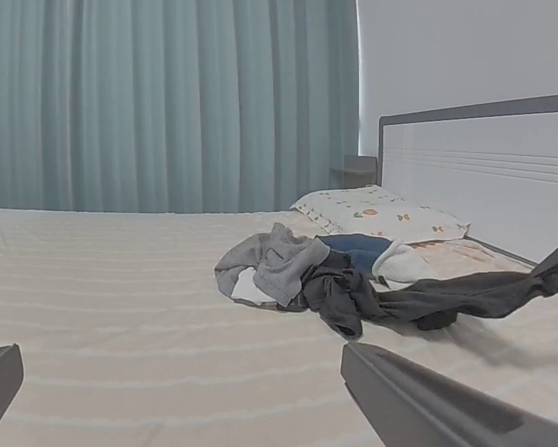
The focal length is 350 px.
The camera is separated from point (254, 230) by 135.9 centimeters.
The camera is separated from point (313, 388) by 49.1 centimeters.
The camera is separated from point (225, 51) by 177.7 centimeters.
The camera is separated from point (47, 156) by 167.5 centimeters.
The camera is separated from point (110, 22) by 159.9 centimeters.
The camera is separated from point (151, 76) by 172.0 centimeters.
